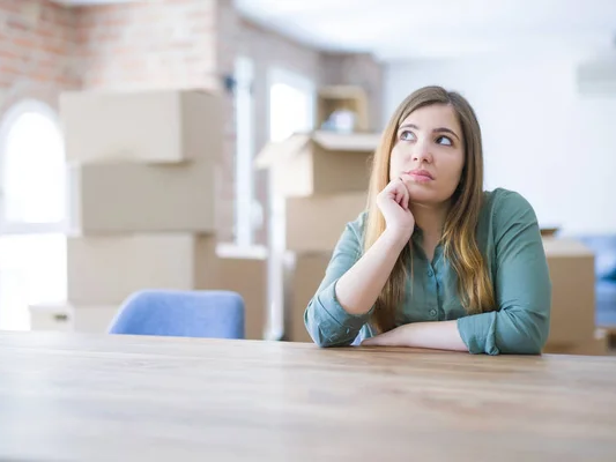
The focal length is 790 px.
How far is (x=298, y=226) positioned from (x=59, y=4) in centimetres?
308

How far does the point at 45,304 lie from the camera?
3144 mm

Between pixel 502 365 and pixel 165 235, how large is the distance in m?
1.84

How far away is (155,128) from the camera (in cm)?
279

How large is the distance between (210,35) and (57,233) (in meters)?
1.62

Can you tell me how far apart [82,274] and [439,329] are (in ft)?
6.07

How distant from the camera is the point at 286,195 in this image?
306 cm

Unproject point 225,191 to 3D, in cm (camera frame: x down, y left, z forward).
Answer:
(-26, 54, 523)

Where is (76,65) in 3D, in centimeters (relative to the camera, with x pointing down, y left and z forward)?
(-113, 157, 540)

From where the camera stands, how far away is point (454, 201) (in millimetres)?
1575

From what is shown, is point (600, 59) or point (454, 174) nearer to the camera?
point (454, 174)

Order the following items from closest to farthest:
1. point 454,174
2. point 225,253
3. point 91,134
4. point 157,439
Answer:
point 157,439 < point 454,174 < point 91,134 < point 225,253

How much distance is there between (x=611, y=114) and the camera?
22.3ft

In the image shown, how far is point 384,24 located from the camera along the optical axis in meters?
6.09

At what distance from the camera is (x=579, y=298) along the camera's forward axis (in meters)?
2.50

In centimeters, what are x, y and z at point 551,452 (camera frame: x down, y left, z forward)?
(21, -23, 75)

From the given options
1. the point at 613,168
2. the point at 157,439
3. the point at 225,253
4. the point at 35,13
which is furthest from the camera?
the point at 613,168

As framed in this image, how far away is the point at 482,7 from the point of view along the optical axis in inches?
218

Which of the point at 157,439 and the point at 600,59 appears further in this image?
the point at 600,59

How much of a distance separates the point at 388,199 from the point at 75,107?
172cm

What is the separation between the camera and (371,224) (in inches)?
61.9

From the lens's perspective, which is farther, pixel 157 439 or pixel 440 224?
pixel 440 224

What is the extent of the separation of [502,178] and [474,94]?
820mm
